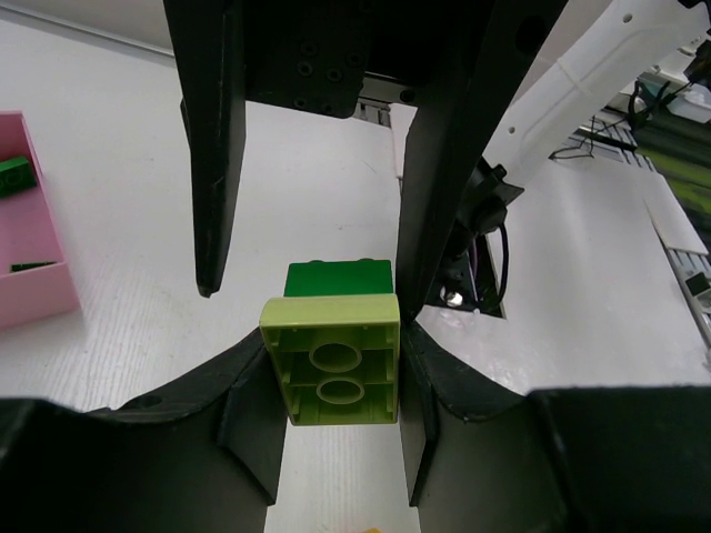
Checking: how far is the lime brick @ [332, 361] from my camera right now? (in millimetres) Approx. 119 mm.
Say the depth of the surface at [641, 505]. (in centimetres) Approx. 2.9 cm.
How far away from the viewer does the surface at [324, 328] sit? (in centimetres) Approx. 11.2 cm.
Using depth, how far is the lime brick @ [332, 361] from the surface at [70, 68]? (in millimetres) Approx. 595 mm.
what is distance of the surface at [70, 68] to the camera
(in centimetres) Approx. 52.2 cm.
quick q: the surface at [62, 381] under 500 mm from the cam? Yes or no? Yes.
